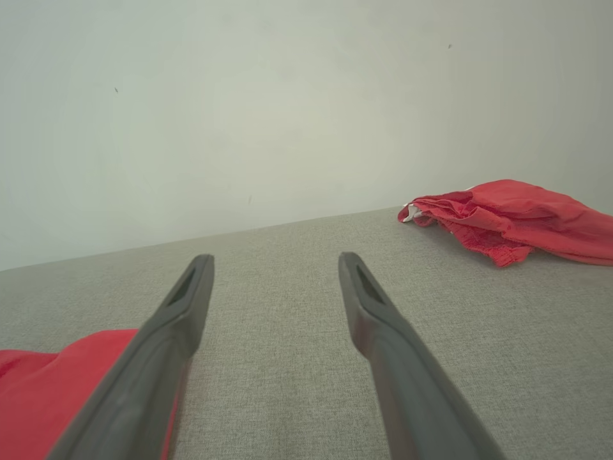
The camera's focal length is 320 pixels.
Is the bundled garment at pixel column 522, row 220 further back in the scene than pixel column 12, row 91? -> No
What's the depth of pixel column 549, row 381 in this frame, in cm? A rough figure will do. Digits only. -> 19
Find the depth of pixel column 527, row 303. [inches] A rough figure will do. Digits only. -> 10
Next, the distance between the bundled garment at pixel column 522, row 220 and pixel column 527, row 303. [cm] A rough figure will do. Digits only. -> 8
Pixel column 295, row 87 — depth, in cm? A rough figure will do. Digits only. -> 57
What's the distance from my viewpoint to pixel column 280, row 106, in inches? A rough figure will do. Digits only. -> 23
